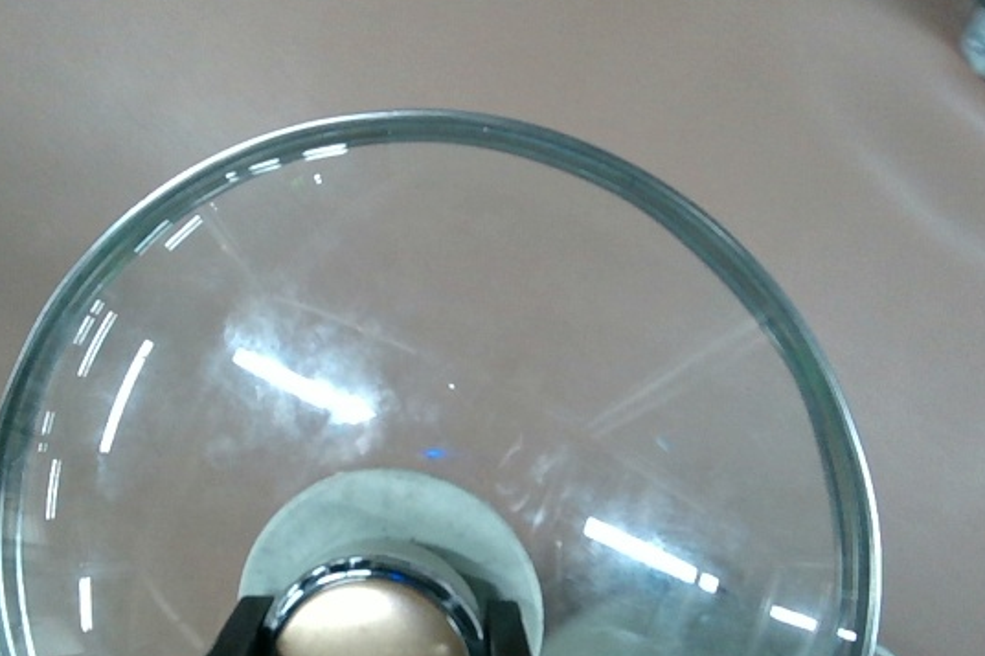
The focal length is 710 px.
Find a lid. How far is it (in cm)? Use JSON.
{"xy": [357, 421], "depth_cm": 21.7}
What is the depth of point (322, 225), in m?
0.211
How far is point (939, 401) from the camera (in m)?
0.502
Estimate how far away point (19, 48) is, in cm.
50.0
